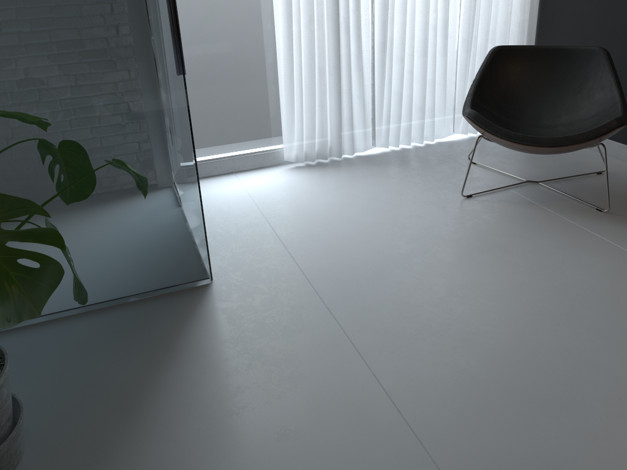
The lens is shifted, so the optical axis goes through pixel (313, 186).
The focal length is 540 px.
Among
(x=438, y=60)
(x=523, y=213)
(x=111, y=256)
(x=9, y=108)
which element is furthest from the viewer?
(x=438, y=60)

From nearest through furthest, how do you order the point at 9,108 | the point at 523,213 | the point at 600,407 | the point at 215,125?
the point at 600,407
the point at 9,108
the point at 523,213
the point at 215,125

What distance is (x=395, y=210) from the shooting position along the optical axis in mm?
2724

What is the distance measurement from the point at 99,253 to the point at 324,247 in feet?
3.08

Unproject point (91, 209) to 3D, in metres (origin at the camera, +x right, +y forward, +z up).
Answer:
(-0.79, 1.92, -0.08)

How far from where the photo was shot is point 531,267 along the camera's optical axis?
217 centimetres

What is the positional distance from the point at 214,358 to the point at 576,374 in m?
1.11

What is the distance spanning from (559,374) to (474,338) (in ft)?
0.90

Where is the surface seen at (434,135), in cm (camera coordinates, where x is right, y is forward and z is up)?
(82, 367, 35)

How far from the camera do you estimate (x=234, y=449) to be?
1422 mm

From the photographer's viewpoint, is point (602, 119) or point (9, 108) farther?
point (602, 119)

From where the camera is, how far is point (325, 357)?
5.70 ft

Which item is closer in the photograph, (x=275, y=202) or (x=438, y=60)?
(x=275, y=202)

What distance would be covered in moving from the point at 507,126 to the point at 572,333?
4.58ft

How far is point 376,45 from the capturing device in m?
3.33

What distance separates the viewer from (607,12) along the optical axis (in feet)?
10.3

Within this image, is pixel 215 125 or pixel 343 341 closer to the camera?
pixel 343 341

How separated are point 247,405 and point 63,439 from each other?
1.65 feet

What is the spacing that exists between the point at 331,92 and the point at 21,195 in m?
1.97

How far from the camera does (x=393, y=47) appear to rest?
3.34 m

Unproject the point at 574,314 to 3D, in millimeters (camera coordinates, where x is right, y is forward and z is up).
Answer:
(907, 1879, -445)

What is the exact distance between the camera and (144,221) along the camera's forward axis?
1998 mm

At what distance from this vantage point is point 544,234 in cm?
242
